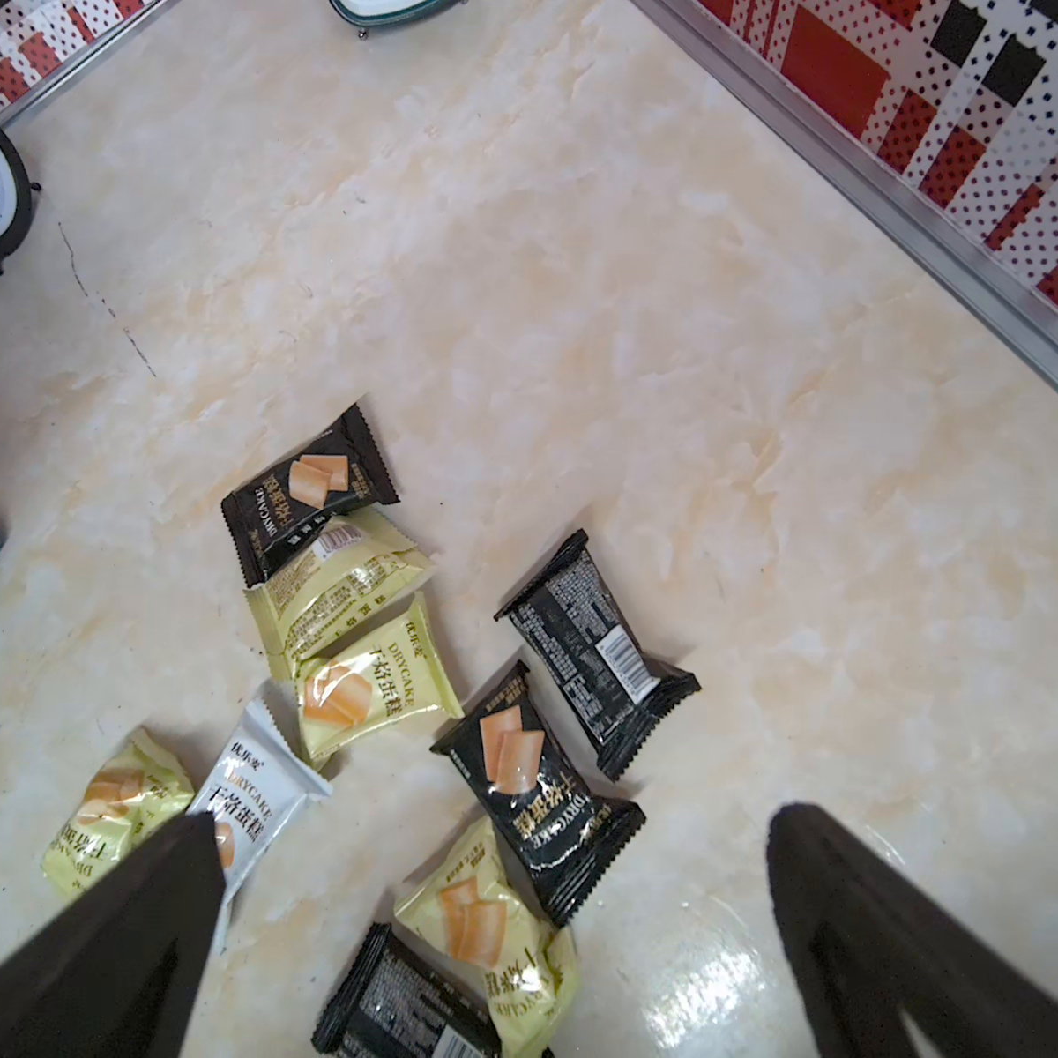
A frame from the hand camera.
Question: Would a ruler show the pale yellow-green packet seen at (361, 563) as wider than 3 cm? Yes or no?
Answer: Yes

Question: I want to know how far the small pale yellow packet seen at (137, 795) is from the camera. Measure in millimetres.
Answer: 268

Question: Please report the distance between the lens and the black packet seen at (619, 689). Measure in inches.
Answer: 9.5

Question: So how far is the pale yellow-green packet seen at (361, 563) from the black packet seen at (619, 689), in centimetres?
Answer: 12.4

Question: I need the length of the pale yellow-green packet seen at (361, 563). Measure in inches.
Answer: 3.1

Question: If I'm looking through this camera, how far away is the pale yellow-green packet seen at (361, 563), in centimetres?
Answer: 27.1

